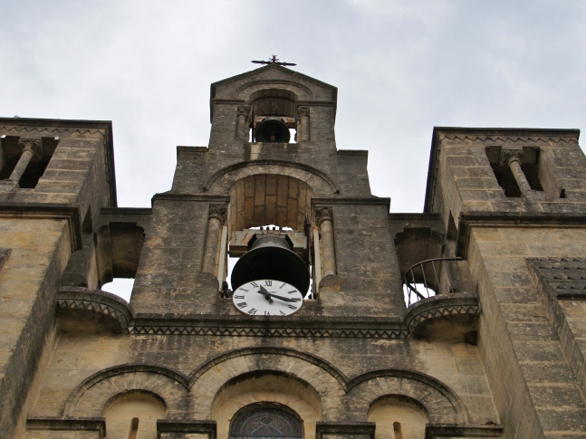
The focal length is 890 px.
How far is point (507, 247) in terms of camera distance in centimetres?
1348

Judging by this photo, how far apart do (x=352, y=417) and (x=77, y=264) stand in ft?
18.7

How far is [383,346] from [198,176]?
6.45 m

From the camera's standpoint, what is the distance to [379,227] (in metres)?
16.0

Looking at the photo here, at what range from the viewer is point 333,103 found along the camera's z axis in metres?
21.8

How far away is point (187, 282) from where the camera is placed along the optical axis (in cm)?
1421

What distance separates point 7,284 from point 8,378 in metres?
1.93

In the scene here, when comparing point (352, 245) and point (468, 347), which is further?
point (352, 245)

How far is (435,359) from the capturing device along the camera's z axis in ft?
41.4

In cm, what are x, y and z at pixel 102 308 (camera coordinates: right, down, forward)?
(-275, 128, 1278)

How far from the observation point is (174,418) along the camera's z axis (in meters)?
11.2

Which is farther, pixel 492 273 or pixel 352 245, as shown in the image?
pixel 352 245

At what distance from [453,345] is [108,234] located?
7.08 meters

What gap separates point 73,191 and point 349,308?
16.8 feet

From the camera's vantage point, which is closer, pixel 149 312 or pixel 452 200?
pixel 149 312

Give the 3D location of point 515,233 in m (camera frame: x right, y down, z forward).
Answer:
(3.47, 0.21, 13.85)

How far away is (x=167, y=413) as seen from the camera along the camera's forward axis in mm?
11341

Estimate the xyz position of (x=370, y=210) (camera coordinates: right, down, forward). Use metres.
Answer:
(1.46, -0.17, 16.60)

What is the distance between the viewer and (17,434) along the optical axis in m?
10.8

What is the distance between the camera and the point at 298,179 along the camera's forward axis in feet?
59.5

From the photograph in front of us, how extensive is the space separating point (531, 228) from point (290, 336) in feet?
13.9
